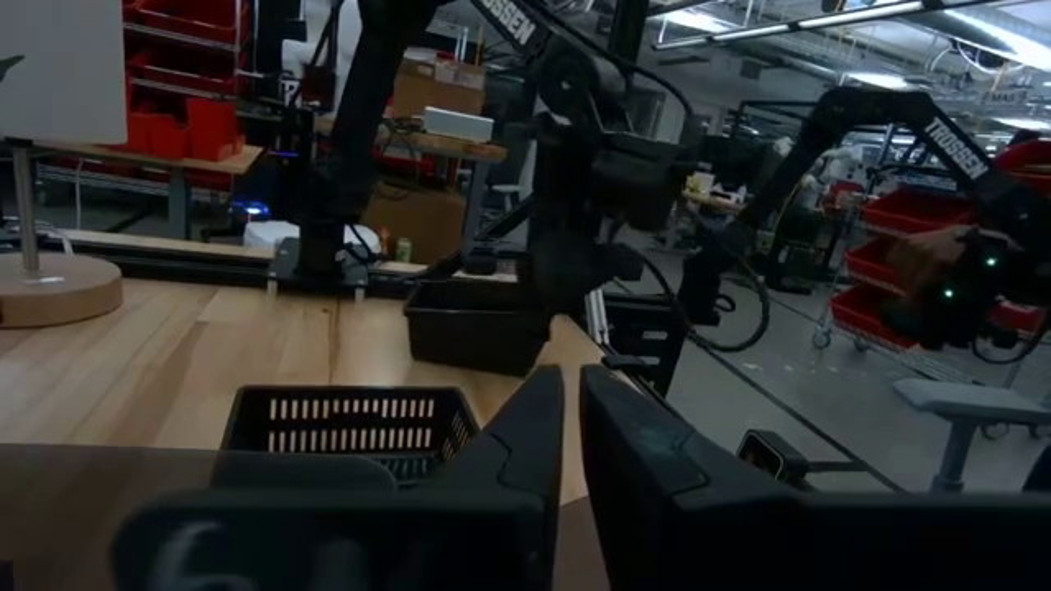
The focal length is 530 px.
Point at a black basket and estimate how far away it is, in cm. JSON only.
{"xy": [480, 325], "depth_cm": 57.9}
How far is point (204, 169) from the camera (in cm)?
223.5
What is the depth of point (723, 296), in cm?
87.8
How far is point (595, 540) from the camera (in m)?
0.346
